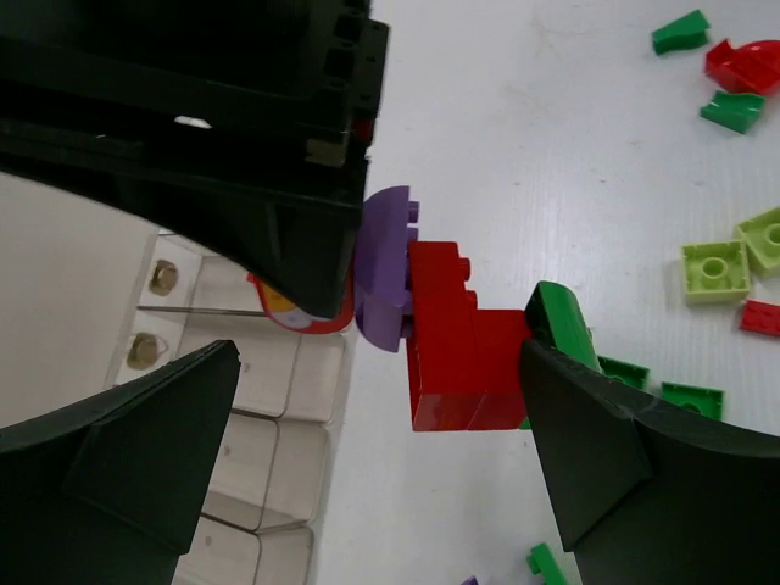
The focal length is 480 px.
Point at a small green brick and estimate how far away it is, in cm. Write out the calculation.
Location: (716, 267)
Edges: (714, 243), (718, 301)
Apparent size = √((718 - 714)² + (301 - 243)²) = 58 px
Real size ≈ 3.5 cm
Depth = focal length × real size / apparent size = 480 × 3.5 / 58 = 29.0 cm
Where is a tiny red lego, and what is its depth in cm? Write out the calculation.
Location: (746, 70)
Edges: (741, 91), (742, 46)
Apparent size = √((742 - 741)² + (91 - 46)²) = 45 px
Real size ≈ 2.9 cm
Depth = focal length × real size / apparent size = 480 × 2.9 / 45 = 30.9 cm
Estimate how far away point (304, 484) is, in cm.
38.7
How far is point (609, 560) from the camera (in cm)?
9.0
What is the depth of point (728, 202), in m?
0.299
